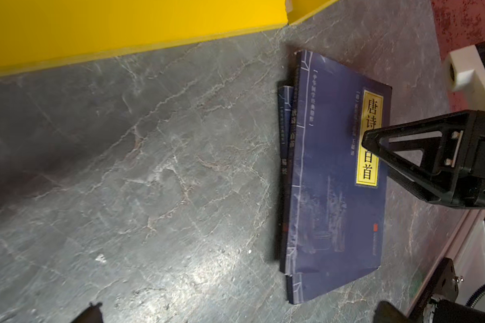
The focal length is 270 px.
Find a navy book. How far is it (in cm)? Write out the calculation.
Location: (337, 176)
Endpoints: (328, 290), (343, 66)
Size in pixels = √((343 - 328)² + (290 - 66)²) = 225 px
Physical size ≈ 20.5 cm
Distance = focal length · physical size / size in pixels = 270 · 20.5 / 225 = 24.6 cm
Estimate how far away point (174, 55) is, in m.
0.193
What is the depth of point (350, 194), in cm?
27.6
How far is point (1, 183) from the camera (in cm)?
13.9
